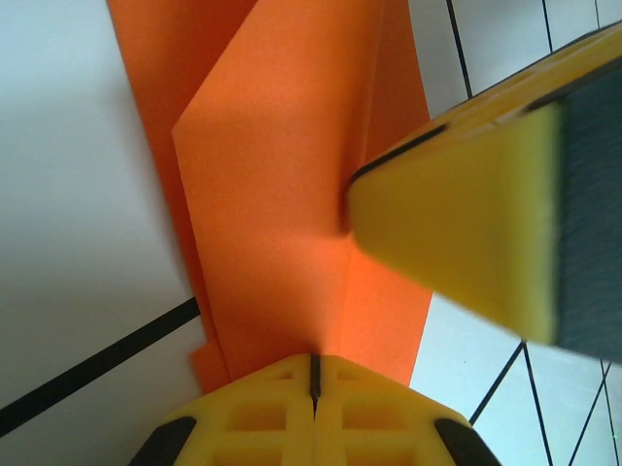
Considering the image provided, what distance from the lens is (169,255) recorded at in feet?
0.251

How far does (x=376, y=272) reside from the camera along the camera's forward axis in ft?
0.352

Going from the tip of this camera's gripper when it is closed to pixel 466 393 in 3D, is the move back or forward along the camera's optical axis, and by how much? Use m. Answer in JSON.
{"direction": "forward", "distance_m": 0.055}

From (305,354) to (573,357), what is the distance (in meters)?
0.215

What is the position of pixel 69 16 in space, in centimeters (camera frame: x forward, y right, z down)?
(6.6, -4.1, -3.8)

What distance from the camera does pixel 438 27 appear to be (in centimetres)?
13.8

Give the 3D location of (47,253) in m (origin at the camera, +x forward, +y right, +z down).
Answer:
(0.064, -0.044, 0.003)

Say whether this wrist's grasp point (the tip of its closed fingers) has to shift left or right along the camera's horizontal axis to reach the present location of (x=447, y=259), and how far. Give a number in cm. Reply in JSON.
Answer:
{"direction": "right", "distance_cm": 2.2}

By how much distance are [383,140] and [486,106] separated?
0.045 m

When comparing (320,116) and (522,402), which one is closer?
(320,116)

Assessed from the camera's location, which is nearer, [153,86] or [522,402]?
[153,86]

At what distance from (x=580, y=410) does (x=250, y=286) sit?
25.3 cm

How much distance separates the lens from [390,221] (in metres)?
0.071

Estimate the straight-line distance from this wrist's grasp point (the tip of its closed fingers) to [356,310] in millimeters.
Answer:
21

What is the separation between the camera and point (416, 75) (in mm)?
124

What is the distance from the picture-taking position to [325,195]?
8.7cm

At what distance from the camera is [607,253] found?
0.051 meters

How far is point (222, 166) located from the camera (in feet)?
0.255

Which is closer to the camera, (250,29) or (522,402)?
(250,29)

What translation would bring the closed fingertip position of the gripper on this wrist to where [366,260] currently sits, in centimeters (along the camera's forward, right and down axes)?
(1.0, 1.4, -2.7)

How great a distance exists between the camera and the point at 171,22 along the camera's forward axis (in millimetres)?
76

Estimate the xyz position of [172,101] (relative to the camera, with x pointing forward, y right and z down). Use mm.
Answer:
(77, -27, -27)

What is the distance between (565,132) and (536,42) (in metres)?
0.191
